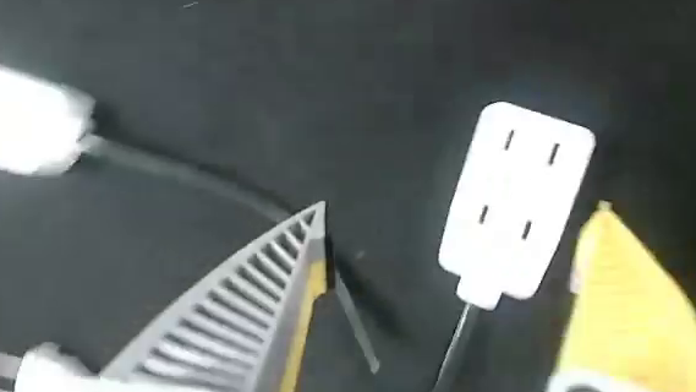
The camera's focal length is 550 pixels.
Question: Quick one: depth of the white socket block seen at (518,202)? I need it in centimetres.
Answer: I'd say 16.5 centimetres.

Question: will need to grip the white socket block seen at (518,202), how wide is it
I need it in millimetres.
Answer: Approximately 33 millimetres.

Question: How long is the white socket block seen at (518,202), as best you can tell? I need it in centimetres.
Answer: That's around 6.0 centimetres.

